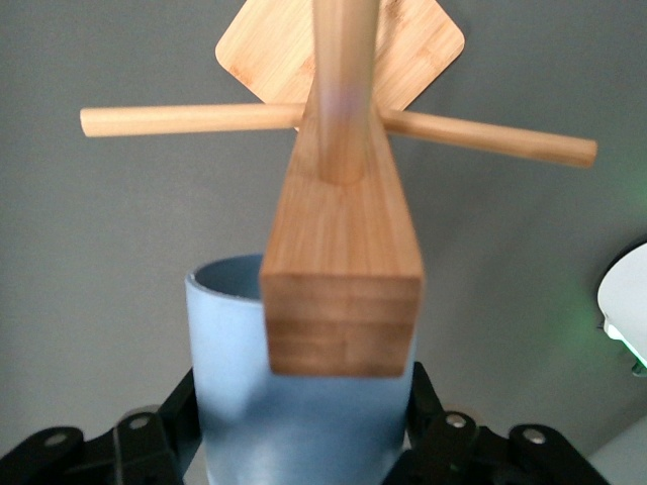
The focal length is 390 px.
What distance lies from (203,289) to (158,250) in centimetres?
40.6

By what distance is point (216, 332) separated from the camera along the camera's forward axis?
0.11 m

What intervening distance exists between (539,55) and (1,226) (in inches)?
23.90

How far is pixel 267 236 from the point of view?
0.46m

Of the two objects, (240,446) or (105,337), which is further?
(105,337)

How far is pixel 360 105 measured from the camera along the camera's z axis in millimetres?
74

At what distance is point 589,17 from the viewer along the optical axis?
325mm

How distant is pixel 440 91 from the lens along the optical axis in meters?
0.36

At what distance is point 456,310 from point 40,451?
489 millimetres

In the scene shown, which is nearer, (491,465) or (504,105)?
(491,465)

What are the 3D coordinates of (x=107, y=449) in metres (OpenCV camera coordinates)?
(-0.060, 0.056, 0.106)

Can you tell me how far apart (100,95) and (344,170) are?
15.23 inches

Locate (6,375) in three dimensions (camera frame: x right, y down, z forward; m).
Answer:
(-0.514, 0.211, 0.624)

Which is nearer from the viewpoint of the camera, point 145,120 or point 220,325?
point 220,325

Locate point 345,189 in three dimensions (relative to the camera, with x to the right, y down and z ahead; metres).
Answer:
(0.004, -0.012, 0.084)

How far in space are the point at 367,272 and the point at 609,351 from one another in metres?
0.64

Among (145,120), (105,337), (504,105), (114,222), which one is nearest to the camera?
(145,120)

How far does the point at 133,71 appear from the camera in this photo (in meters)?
0.36

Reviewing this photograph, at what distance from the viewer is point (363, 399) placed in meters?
0.11

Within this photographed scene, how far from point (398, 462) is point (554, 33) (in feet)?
1.25

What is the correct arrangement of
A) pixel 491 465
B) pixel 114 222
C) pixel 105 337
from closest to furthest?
pixel 491 465 → pixel 114 222 → pixel 105 337

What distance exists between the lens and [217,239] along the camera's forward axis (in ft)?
1.53

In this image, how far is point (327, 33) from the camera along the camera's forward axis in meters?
0.07
